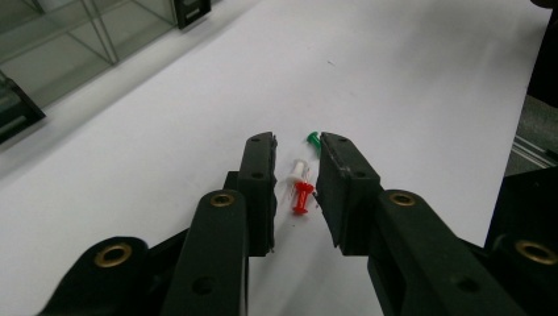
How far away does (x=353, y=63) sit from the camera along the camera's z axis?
19.1cm

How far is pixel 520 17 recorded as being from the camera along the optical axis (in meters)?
0.250

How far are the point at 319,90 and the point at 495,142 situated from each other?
112 millimetres

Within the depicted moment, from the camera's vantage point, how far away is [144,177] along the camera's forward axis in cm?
13.4

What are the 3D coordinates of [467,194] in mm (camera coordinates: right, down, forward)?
(101, 19, 151)

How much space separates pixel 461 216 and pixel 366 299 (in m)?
0.068

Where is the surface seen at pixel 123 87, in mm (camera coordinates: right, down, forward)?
(-87, -39, 158)

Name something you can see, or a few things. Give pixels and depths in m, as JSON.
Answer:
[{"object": "small red push pin", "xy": [300, 196], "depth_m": 0.135}]

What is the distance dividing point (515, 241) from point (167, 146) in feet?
0.449

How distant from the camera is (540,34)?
0.240 m

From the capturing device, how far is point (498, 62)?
21.3 cm

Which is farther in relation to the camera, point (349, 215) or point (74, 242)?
point (74, 242)

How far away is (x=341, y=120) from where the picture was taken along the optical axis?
0.166 m

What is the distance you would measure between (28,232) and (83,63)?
0.085 meters

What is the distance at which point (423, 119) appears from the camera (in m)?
0.175

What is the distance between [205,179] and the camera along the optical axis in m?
0.137

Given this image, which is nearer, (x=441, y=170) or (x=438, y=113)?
(x=441, y=170)
